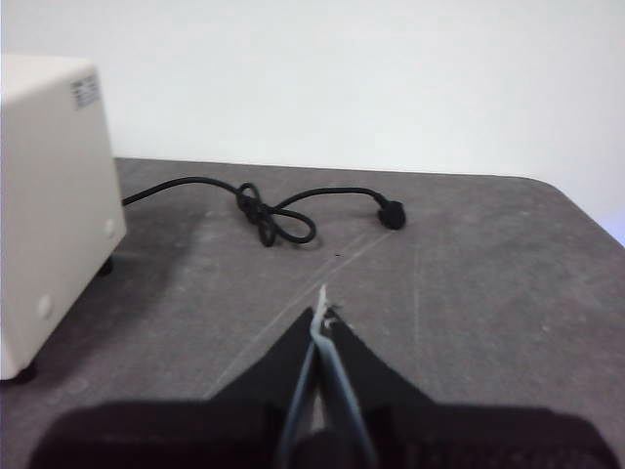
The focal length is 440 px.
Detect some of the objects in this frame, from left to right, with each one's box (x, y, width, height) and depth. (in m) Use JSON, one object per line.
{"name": "white metal box", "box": [0, 55, 126, 324], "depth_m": 0.340}
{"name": "black power cord", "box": [122, 177, 283, 70], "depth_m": 0.563}

